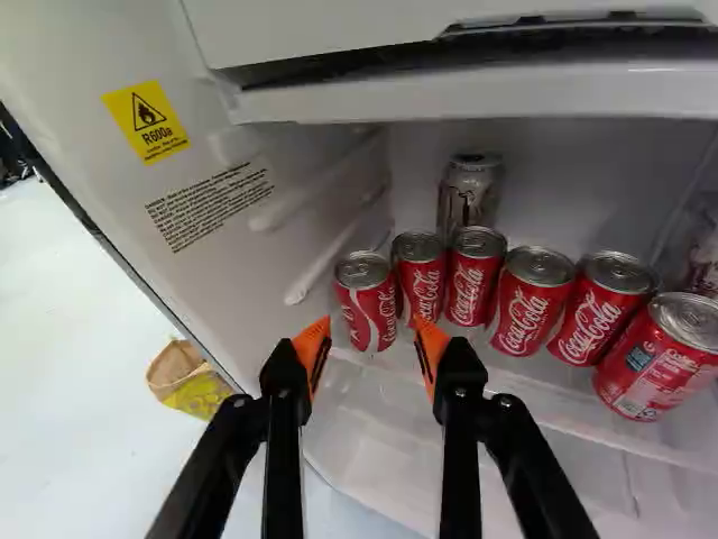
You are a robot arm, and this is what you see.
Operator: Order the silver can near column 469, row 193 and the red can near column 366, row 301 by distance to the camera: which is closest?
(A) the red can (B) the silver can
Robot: A
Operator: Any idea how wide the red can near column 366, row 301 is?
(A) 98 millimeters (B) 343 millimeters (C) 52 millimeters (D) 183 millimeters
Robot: C
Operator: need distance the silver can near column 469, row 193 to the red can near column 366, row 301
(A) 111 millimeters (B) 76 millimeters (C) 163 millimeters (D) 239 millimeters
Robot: C
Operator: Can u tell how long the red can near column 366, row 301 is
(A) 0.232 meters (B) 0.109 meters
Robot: B
